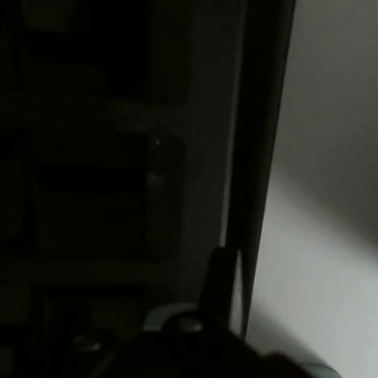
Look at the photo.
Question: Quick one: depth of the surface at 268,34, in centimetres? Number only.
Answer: 20.2

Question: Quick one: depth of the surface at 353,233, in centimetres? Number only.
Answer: 24.4

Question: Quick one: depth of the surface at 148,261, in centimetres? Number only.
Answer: 21.6

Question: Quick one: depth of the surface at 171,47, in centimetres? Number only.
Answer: 17.6

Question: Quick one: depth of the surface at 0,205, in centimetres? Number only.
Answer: 22.5

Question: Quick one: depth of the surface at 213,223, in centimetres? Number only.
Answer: 20.5

